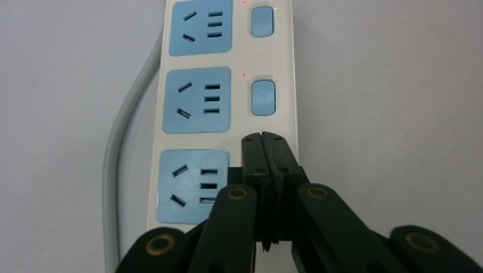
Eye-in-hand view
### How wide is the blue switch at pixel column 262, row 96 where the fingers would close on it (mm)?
That'd be about 12 millimeters.

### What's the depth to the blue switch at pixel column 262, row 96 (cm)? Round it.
The blue switch at pixel column 262, row 96 sits about 12 centimeters away.

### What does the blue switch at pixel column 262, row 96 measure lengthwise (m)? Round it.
Maybe 0.02 meters.

